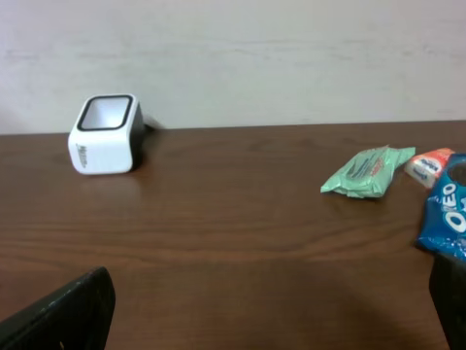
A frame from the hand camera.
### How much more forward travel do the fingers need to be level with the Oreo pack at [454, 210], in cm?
22.8

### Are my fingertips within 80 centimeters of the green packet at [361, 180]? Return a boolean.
true

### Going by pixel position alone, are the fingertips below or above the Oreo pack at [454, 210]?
below

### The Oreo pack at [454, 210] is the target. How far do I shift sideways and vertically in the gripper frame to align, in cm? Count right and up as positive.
21.1, -11.0

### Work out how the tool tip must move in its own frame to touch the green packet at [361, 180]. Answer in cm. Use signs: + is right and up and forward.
12.3, -10.2, 28.9

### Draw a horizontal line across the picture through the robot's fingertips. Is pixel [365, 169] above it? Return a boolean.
true

